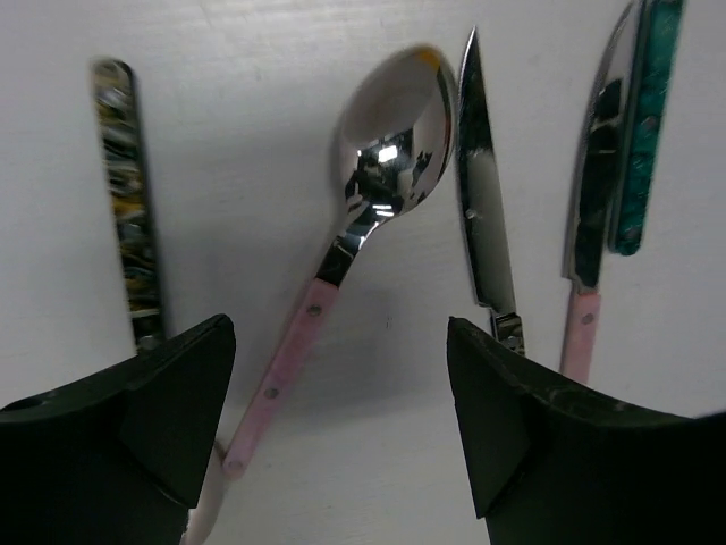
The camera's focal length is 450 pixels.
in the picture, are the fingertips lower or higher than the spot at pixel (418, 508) higher
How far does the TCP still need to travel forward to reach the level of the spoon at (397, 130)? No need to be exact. 6 cm
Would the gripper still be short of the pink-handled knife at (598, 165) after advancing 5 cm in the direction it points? yes
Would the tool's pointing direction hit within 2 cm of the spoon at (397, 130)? no
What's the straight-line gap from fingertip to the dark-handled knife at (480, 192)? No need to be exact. 9 cm
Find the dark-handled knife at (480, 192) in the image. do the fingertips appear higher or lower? lower
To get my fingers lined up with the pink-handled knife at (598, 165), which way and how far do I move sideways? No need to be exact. right: 11 cm
